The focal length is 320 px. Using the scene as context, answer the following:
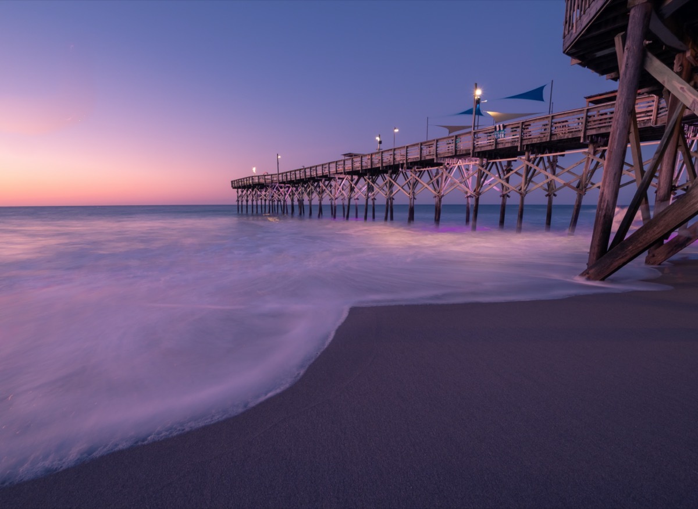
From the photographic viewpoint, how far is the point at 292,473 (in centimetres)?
152

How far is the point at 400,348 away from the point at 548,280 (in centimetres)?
396

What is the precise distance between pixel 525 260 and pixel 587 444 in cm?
699

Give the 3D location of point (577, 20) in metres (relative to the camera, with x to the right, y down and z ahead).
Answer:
(3.45, -3.54, 4.90)

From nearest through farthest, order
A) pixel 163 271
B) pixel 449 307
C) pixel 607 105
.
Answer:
pixel 449 307, pixel 163 271, pixel 607 105

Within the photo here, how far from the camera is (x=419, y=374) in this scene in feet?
7.75

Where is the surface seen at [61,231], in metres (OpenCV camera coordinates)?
(-20.49, -1.66, 23.14)

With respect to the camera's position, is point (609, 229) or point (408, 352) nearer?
point (408, 352)

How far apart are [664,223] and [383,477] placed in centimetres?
416

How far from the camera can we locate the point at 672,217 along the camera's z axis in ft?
11.5

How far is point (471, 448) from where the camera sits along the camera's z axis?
1.63m

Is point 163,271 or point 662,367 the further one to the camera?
point 163,271

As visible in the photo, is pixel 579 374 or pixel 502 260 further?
pixel 502 260

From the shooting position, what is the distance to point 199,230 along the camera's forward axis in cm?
2222

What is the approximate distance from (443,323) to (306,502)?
2370 mm

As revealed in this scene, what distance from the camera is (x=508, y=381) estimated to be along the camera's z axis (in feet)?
7.31

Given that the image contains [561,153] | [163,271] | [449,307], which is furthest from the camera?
[561,153]

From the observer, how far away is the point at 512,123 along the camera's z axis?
13.4m

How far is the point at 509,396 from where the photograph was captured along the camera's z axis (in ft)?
6.73

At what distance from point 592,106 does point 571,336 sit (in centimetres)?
1114

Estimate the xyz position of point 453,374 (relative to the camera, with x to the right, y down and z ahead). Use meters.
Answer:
(0.76, 0.87, 2.35)

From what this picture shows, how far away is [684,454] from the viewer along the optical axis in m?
1.55

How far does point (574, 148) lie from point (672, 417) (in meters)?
15.2
